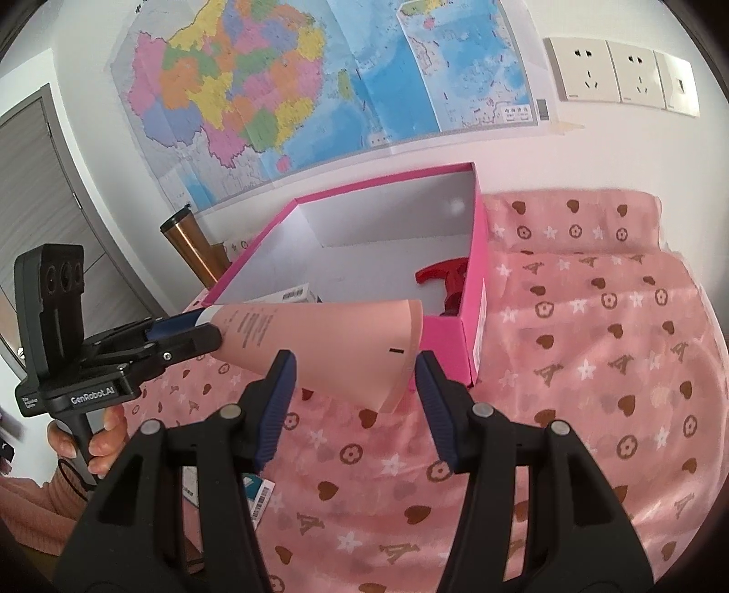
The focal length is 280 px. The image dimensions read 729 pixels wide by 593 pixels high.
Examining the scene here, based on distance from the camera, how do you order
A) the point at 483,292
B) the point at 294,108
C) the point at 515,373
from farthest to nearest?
the point at 294,108, the point at 483,292, the point at 515,373

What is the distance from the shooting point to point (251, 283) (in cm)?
36.9

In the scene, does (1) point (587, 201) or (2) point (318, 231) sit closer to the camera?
(1) point (587, 201)

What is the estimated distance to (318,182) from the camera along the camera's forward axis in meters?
0.452

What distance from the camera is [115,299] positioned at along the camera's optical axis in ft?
3.492

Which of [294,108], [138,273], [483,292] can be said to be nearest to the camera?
[483,292]

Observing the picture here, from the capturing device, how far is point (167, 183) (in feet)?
2.060

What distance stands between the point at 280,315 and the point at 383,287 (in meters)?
0.216

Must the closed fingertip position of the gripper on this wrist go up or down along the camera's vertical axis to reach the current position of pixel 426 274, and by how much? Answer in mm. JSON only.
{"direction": "up", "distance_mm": 50}

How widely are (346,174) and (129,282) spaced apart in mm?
1383

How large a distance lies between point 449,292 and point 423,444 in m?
0.152

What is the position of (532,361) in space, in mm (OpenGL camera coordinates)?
(156, -66, -201)

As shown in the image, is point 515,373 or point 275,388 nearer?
point 275,388

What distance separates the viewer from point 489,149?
0.990ft

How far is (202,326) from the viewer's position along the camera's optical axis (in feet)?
0.515

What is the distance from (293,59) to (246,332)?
39.1cm

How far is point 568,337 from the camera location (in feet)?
0.654

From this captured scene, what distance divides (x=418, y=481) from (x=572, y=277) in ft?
0.870

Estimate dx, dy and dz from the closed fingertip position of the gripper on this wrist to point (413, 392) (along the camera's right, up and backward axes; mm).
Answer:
(53, -60, -107)

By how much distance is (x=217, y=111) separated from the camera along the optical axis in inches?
16.33

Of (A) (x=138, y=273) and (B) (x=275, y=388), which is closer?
(B) (x=275, y=388)

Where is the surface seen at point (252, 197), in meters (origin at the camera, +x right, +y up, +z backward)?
(-0.210, 0.184, -0.537)

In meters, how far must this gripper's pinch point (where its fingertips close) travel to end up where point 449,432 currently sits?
0.065

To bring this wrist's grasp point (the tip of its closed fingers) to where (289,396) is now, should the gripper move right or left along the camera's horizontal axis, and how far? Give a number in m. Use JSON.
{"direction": "left", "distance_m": 0.025}

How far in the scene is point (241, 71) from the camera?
1.119ft

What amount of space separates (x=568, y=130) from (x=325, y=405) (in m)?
0.429

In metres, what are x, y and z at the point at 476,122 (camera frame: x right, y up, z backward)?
(0.154, 0.206, -0.284)
